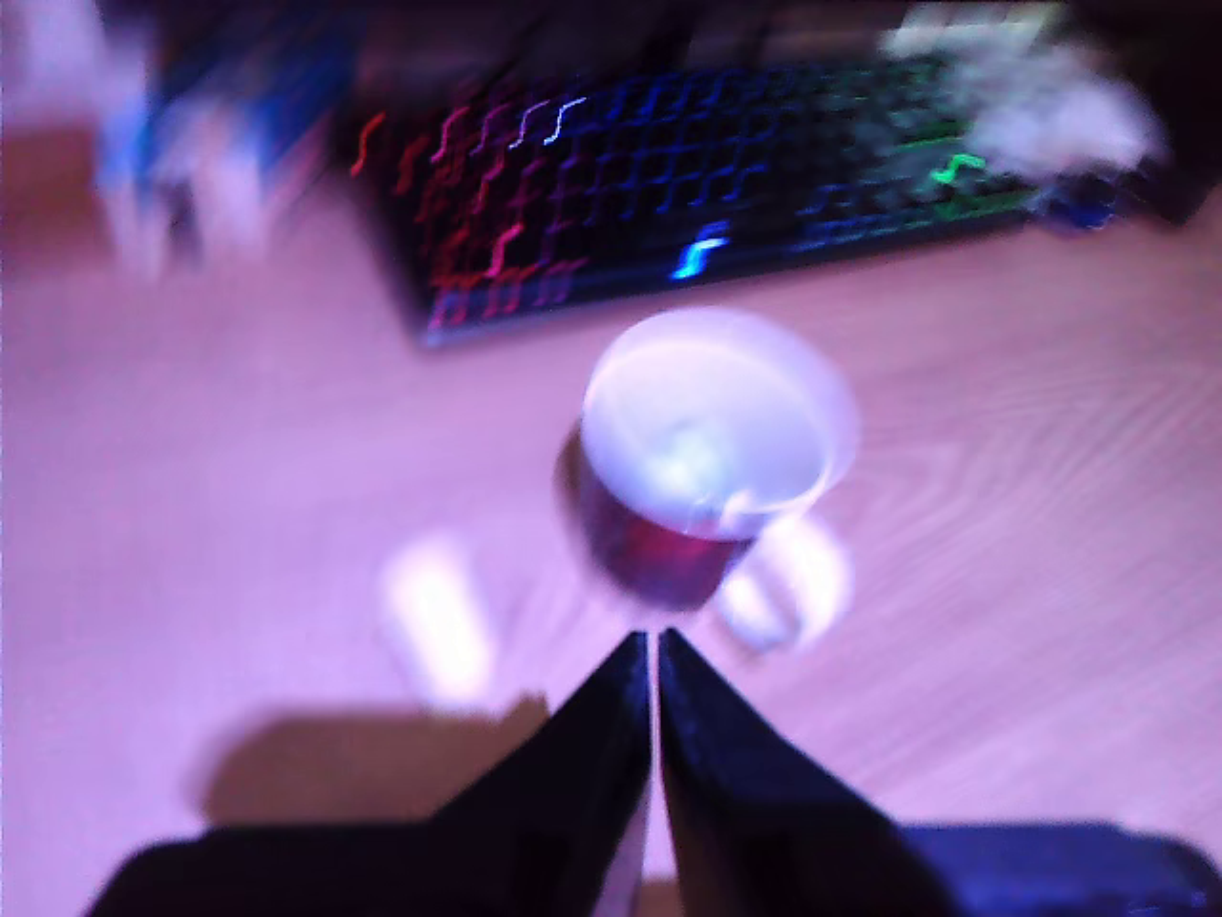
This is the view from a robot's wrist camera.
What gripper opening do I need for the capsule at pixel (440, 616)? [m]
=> The capsule at pixel (440, 616): about 0.030 metres.
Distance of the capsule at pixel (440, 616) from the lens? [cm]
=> Roughly 28.0 centimetres from the viewpoint.
